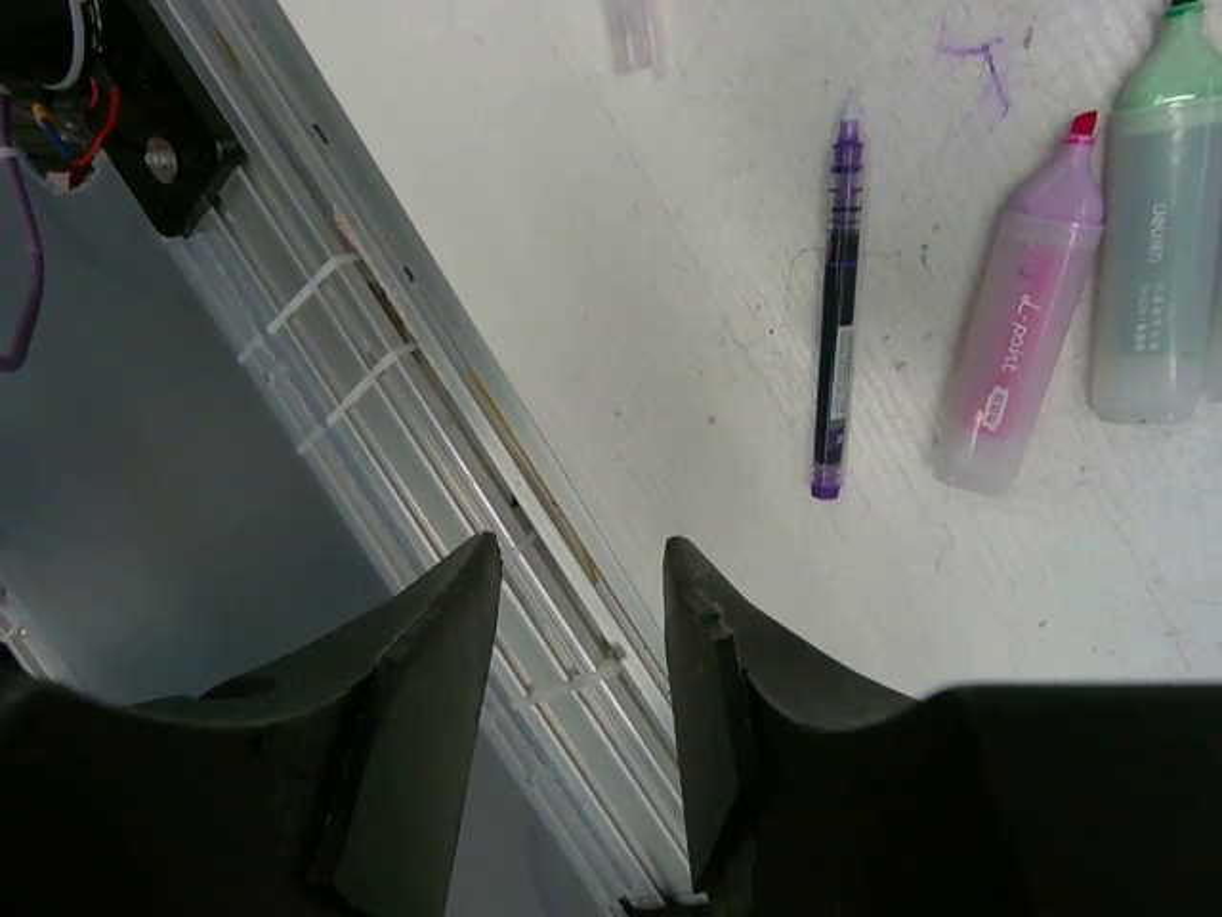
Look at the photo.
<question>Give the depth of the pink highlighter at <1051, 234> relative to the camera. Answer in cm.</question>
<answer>It's 18.9 cm away.</answer>
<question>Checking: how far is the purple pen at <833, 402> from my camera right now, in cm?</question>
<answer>Maybe 23.6 cm.</answer>
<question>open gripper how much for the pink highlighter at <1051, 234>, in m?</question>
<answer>I'd put it at 0.024 m.</answer>
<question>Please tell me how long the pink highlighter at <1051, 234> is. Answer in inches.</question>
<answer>4.0 in.</answer>
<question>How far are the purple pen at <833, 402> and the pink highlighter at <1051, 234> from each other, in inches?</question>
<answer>It's about 2.9 in.</answer>
